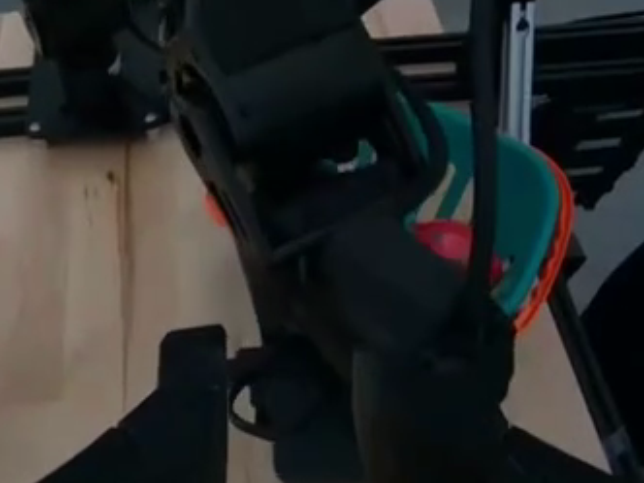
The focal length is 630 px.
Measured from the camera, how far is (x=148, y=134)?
1.936ft

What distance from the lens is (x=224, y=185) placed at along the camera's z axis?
0.23m

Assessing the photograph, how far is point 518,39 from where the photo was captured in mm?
564

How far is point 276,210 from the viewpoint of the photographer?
234 millimetres

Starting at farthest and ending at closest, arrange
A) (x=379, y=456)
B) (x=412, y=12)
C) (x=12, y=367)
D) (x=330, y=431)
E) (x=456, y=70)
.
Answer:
(x=412, y=12)
(x=456, y=70)
(x=12, y=367)
(x=330, y=431)
(x=379, y=456)

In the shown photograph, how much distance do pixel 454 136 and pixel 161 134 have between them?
27.0 centimetres

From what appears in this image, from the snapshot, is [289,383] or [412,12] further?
[412,12]

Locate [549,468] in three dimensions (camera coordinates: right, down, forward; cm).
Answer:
(2.3, 2.4, 6.7)

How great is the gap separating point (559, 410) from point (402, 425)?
0.44 metres

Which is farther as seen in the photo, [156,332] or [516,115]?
[516,115]

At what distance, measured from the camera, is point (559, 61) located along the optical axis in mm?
675

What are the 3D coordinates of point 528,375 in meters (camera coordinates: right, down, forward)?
(0.152, 0.101, 0.490)

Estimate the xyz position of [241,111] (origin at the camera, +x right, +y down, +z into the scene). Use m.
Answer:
(-0.028, -0.044, 0.216)

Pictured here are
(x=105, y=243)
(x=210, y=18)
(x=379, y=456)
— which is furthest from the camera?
(x=105, y=243)

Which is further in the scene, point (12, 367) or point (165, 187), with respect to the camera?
point (165, 187)

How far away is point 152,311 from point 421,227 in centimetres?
22.2

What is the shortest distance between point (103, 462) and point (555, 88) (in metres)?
0.66

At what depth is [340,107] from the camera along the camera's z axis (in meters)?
0.23

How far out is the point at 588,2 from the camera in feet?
6.74

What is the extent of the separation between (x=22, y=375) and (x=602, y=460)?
0.42 m

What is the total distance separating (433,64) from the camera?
0.66 m

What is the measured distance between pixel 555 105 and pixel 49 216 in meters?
0.50

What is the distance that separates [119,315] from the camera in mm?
482
